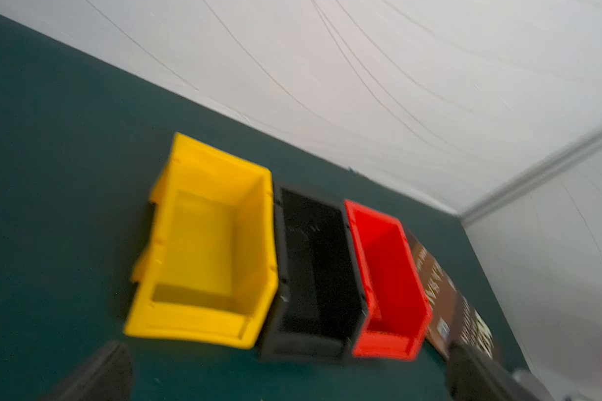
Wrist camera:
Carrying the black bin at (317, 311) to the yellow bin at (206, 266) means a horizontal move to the left in the frame.
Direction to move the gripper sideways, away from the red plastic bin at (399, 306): left.
